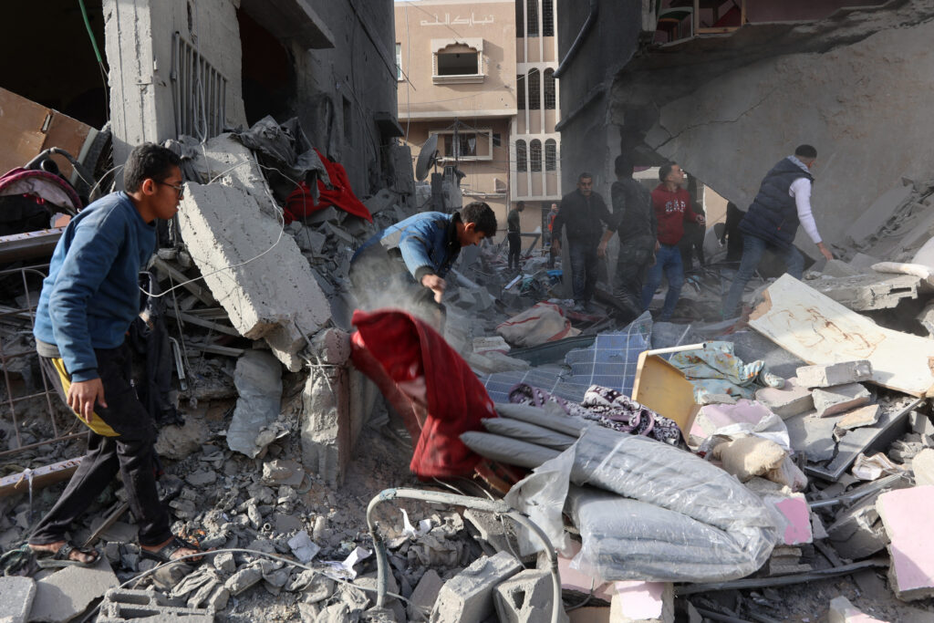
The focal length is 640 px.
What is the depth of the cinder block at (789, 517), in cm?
295.7
